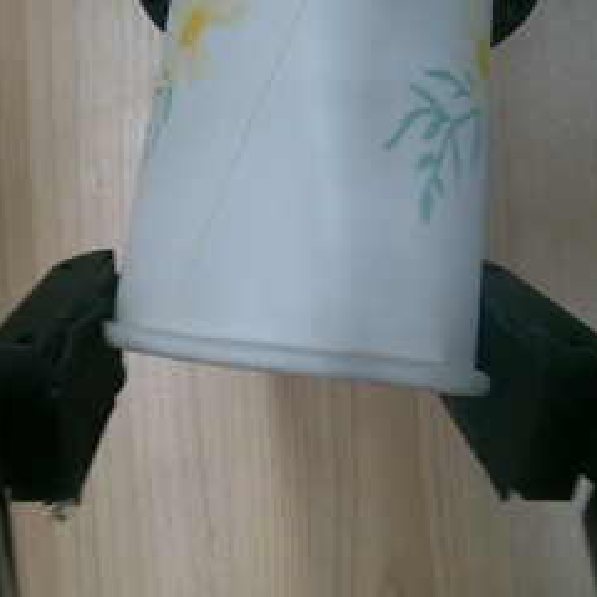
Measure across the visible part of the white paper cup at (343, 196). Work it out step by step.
Actual size ≈ 5.1 cm
Edge pixels: (139, 195), (482, 197)
Apparent size = √((482 - 139)² + (197 - 195)²) = 343 px
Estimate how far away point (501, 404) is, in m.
0.081
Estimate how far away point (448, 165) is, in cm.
7.4
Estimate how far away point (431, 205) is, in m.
0.073
